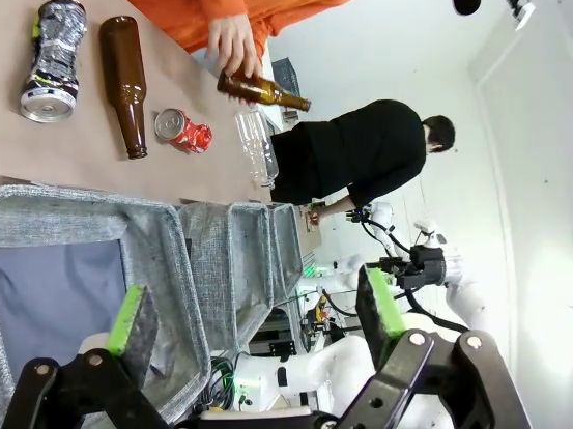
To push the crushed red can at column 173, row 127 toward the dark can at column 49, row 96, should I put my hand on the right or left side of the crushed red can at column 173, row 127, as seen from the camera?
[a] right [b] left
a
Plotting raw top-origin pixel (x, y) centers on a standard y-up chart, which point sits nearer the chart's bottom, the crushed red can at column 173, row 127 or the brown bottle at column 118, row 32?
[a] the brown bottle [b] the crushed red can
a
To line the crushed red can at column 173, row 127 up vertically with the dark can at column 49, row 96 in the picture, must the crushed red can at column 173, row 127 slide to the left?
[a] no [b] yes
b
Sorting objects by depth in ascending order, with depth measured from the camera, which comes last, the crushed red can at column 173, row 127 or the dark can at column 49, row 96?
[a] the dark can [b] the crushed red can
b
